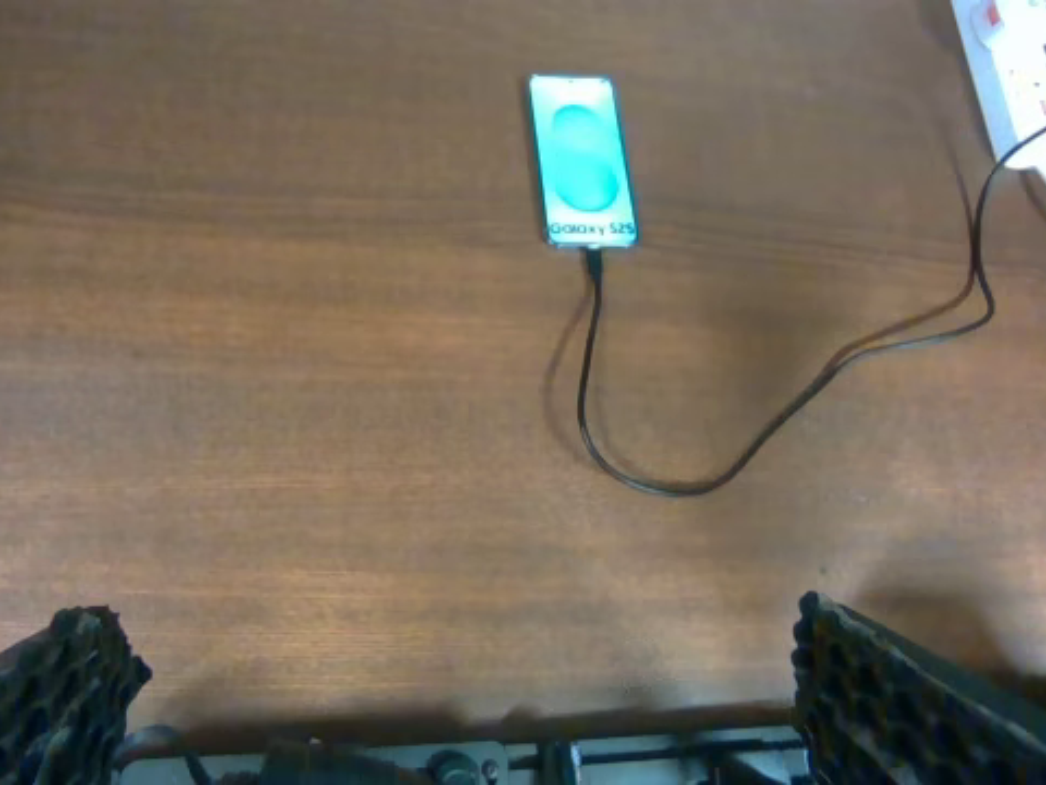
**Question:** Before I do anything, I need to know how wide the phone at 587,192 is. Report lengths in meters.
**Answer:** about 0.068 m

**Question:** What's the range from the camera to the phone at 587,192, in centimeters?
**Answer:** about 52.5 cm

